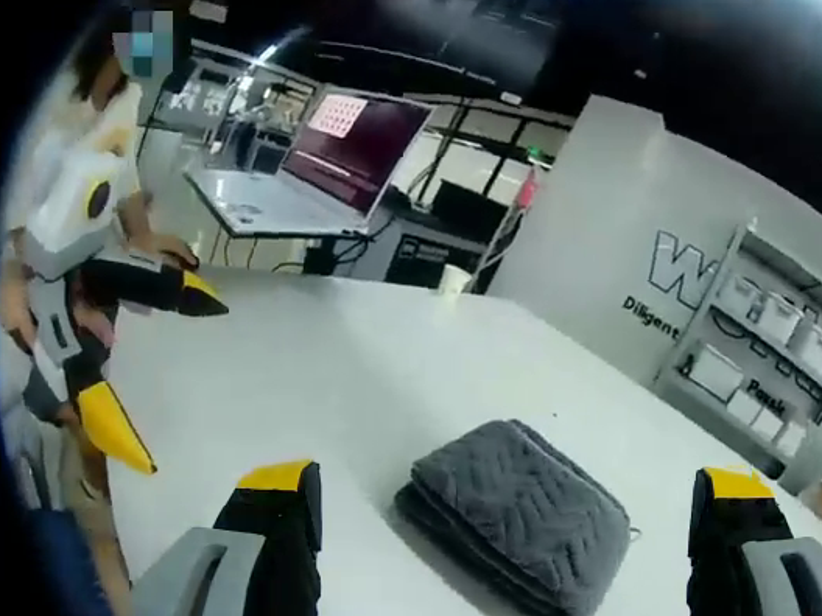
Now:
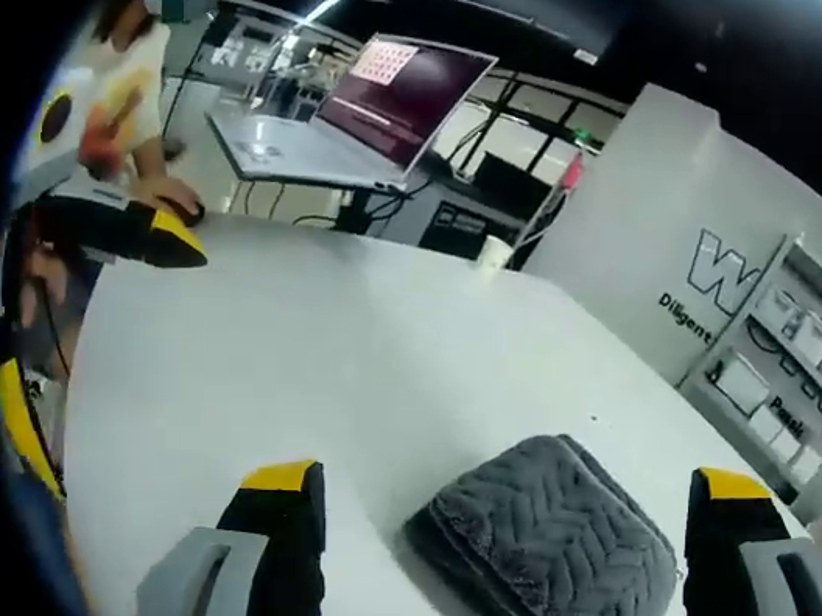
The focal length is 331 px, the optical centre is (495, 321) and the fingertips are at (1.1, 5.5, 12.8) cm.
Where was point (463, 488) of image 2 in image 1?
[433, 457]
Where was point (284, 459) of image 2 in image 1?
[279, 460]
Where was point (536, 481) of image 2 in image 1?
[492, 454]
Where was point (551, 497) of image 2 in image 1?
[504, 464]
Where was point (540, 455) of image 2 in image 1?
[494, 434]
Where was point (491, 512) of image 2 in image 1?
[454, 471]
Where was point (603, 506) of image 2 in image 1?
[549, 470]
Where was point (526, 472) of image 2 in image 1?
[483, 447]
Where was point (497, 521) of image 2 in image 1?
[459, 479]
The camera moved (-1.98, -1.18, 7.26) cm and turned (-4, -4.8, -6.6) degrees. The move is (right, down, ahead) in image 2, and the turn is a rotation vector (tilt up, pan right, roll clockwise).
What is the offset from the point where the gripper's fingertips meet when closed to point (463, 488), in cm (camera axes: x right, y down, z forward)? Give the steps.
Match in image 1: (433, 457)
Lens distortion: noticeable, but triangulation still works here
With the camera's turn undone = (433, 457) rotated by (4, 4.8, 6.6) degrees = (449, 423)
Shift in y = 423 − 488 = -65 px
Pixels from centre = 423 − 321 = 102 px
Depth = (focal length × move down − pixels from centre × move ahead) / shift = (331 × (-1.18) − 102 × 7.26) / (-65) = (-390.58 − 740.52) / (-65) = -1131.1 / (-65) = 17.4 cm
Right of the camera ≈ -1.9 cm
Down from the camera ≈ 9.7 cm
From the fingertips = (right, down, depth) − fingertips = (-1.9, 9.7, 17.4) − (1.1, 5.5, 12.8) = (-3.0, 4.2, 4.6) cm
Between the fingers? no
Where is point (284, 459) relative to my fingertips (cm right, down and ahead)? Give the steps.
Match in image 1: (279, 460)
Lens distortion: too large to triangulate
Depth by eye ≈ 17.5 cm
Right of the camera ≈ -14.3 cm
Down from the camera ≈ 9.4 cm
From the fingertips = (right, down, depth) − fingertips = (-14.3, 9.4, 17.5) − (1.1, 5.5, 12.8) = (-15.4, 3.9, 4.7) cm
Between the fingers? no
